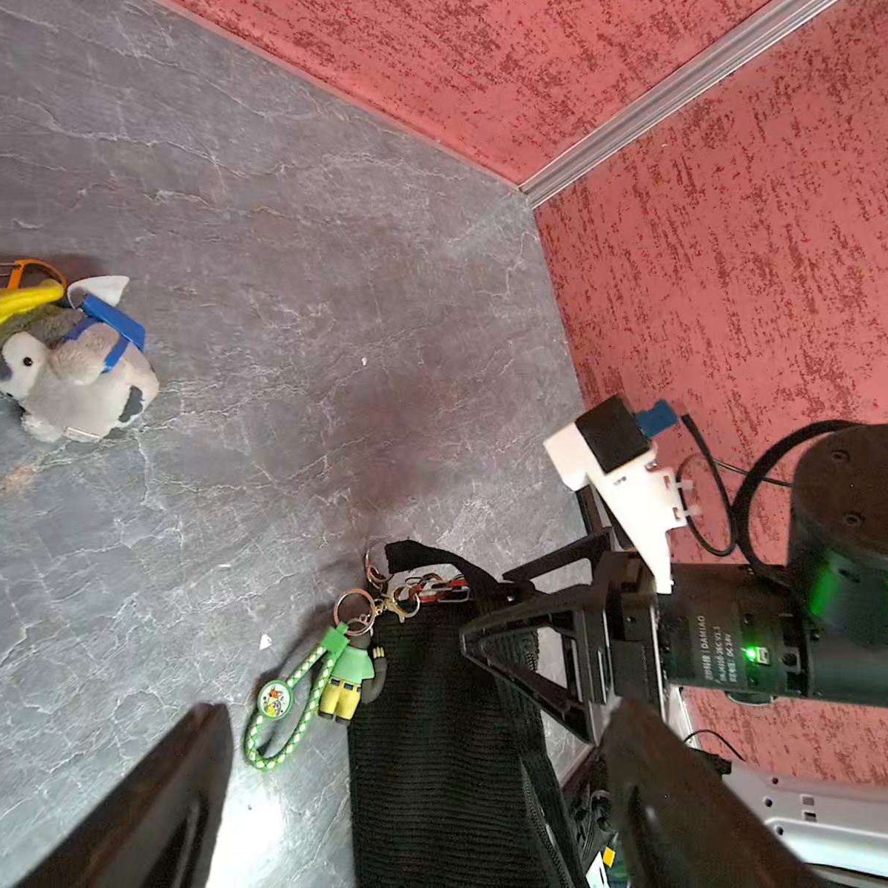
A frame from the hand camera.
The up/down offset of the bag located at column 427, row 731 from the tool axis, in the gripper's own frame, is 22.1 cm down.
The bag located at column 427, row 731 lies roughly 26.7 cm from the fingertips.
